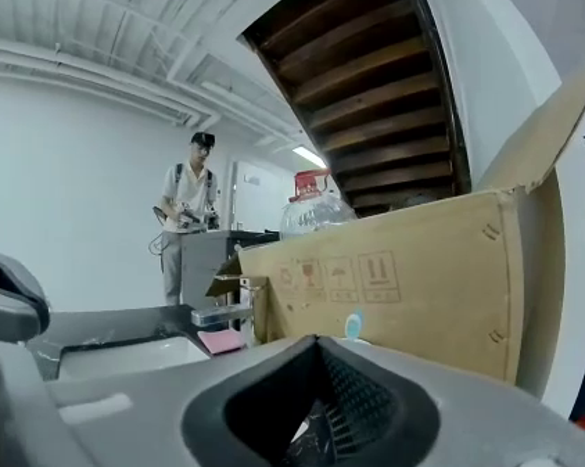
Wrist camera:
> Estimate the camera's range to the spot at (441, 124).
1.265 m.
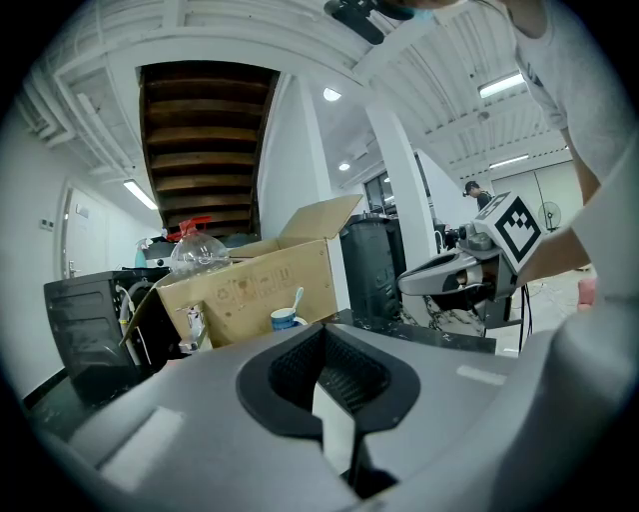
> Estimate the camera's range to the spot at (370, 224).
1.083 m.
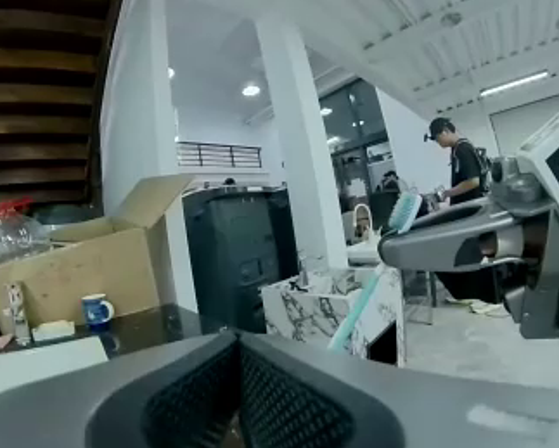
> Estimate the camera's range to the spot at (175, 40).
2.463 m.
